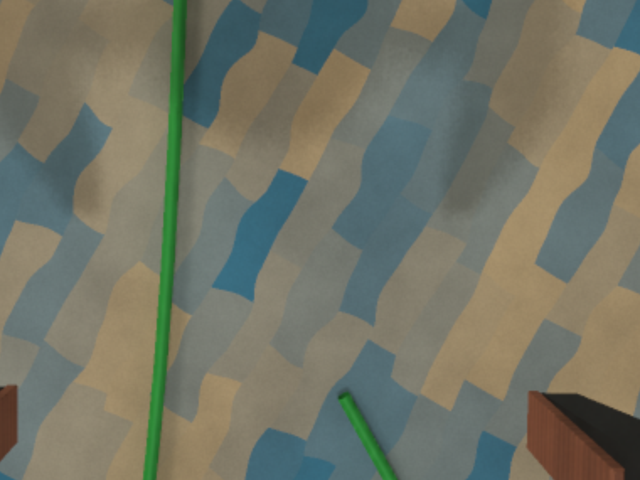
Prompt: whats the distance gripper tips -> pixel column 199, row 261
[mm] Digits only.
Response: 102

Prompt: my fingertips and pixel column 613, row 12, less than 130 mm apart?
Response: Nope.

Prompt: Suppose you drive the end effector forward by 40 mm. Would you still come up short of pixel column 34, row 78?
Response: Yep.

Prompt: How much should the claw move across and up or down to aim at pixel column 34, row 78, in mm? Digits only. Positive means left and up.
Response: (+82, +82)

